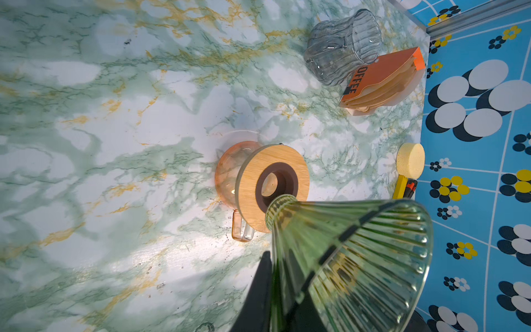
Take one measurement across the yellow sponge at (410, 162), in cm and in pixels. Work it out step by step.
True size ≈ 9.5 cm
Edge pixels: (409, 177), (412, 143)
Apparent size = √((412 − 409)² + (177 − 143)²) = 34 px
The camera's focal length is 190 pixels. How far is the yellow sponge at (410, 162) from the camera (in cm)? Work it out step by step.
Distance = focal length × true size ÷ apparent size = 190 × 9.5 ÷ 34 = 53.1 cm
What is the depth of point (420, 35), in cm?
57.8
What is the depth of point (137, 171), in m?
0.230
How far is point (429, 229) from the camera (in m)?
0.088
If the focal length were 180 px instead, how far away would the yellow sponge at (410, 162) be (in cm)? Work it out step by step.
Distance = focal length × true size ÷ apparent size = 180 × 9.5 ÷ 34 = 50.3 cm
